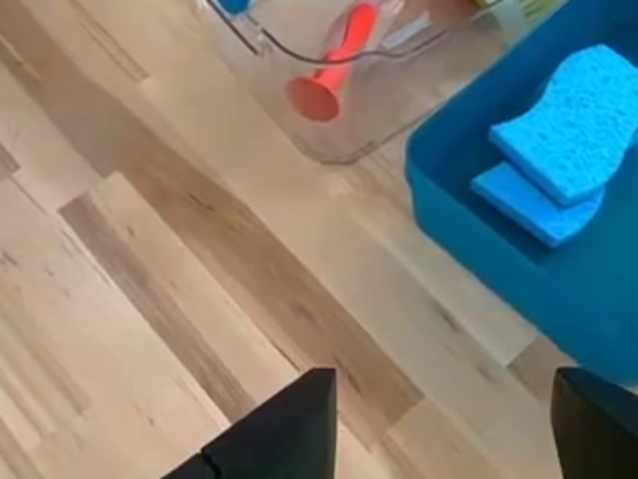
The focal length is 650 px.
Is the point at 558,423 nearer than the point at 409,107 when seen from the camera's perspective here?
Yes

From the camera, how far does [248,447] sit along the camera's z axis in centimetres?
7.6

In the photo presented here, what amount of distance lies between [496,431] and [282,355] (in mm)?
124

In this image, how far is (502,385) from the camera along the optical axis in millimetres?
350

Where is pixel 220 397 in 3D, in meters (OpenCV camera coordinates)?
(-0.052, 0.085, 0.355)

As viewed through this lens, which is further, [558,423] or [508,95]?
[508,95]

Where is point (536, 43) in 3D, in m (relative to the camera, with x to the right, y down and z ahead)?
(0.130, -0.117, 0.383)

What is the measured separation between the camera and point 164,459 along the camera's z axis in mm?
342

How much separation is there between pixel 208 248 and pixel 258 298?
45 millimetres

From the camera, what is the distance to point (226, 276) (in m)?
0.39

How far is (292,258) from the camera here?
390 mm

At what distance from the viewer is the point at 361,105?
43.6 centimetres

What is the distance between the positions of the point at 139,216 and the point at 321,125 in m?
0.13

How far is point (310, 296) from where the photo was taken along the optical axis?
0.38 m

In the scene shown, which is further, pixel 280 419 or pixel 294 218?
pixel 294 218

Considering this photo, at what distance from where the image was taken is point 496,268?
34.7 centimetres

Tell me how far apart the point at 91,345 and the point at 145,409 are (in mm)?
49
